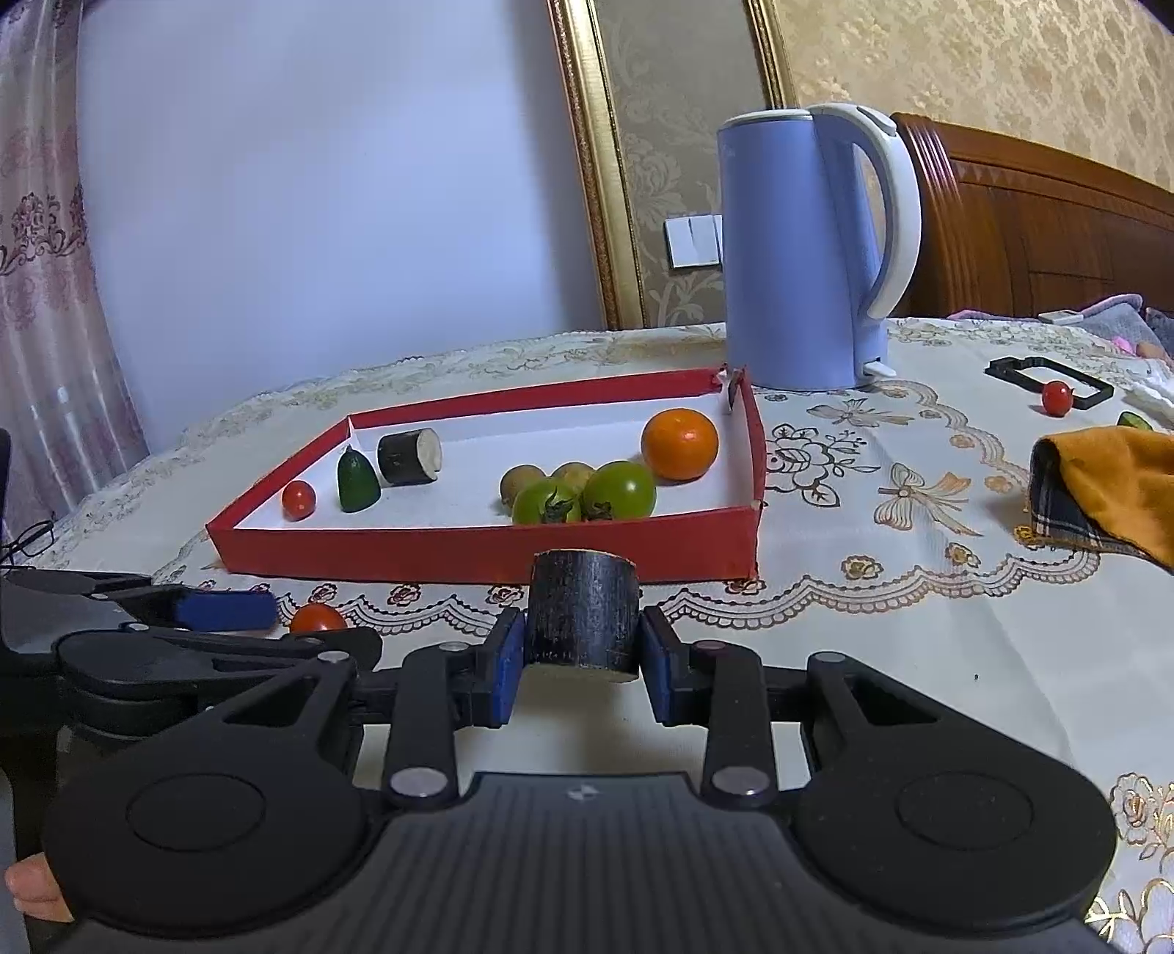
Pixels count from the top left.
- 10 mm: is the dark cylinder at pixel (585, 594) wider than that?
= Yes
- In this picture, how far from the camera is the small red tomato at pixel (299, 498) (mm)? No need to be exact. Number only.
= 342
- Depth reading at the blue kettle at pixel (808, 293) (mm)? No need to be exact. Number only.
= 380
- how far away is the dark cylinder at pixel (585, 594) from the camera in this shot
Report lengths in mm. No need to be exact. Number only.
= 128
